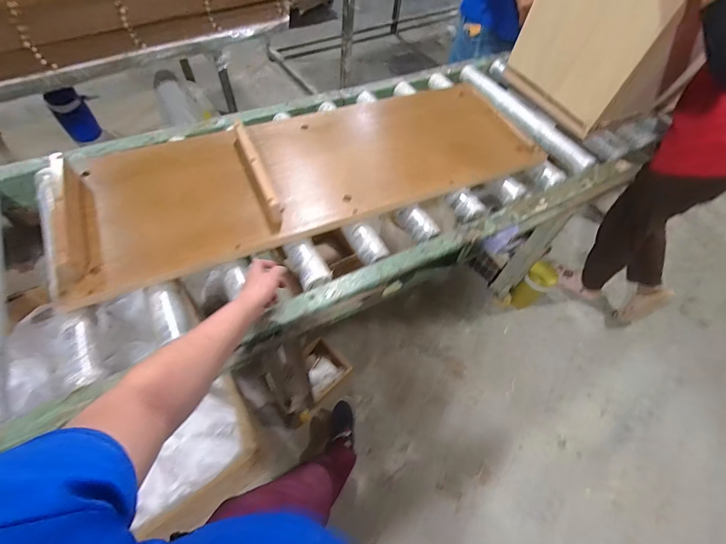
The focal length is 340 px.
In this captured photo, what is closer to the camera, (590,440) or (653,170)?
(653,170)

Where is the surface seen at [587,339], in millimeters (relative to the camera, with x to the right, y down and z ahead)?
(1002, 303, 1532)

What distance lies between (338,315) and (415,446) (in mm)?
742

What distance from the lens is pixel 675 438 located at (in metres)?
1.316

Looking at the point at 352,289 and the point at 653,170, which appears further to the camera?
the point at 653,170

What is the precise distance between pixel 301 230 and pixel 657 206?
1.177 meters

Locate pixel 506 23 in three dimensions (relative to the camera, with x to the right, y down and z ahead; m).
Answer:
(0.528, -0.917, 1.264)

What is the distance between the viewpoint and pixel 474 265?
1.636 meters

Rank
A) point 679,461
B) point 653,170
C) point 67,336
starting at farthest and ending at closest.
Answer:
point 679,461
point 653,170
point 67,336

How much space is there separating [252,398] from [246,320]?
83.1 cm

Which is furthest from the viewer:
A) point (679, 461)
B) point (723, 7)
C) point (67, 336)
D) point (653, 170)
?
point (679, 461)

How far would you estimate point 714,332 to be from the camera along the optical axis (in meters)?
1.571

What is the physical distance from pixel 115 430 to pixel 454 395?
1.292 meters

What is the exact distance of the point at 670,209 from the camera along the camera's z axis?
3.791ft

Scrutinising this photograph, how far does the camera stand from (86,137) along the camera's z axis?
1.756 meters

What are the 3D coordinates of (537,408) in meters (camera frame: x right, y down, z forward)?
(0.688, 0.540, 1.358)

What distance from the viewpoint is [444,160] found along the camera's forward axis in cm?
98.5

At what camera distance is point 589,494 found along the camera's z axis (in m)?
1.209

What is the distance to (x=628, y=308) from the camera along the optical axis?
61.62 inches

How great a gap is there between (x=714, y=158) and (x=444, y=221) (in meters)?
0.871

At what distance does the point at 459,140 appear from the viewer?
1007 mm

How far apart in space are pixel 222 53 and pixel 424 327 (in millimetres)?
1457

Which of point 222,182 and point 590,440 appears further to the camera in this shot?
point 590,440
